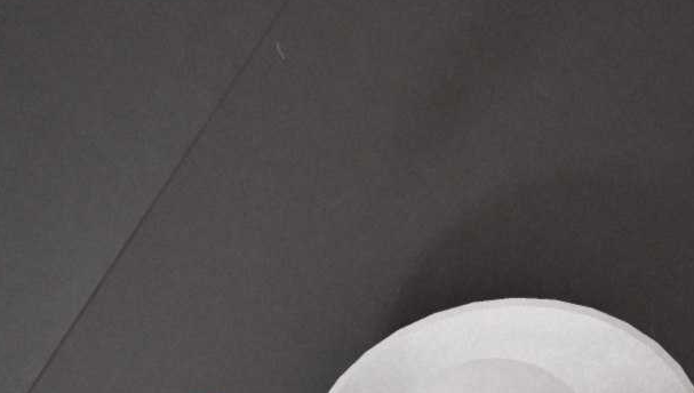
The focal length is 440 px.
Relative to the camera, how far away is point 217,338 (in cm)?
18.1

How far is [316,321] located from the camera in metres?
0.18

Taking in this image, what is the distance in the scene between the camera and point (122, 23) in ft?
2.64

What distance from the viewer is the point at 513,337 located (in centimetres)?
17.1

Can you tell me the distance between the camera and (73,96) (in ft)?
2.72

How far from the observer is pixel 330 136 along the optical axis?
6.51 inches

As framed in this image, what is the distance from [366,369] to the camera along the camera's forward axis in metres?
0.16

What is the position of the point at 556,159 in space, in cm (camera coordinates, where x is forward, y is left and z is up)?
(16.8, -8.0, 1.4)

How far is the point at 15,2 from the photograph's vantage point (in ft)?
2.61

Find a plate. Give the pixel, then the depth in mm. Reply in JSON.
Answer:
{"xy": [487, 385], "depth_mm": 182}

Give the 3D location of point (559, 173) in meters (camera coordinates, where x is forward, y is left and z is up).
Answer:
(0.170, -0.082, 0.009)
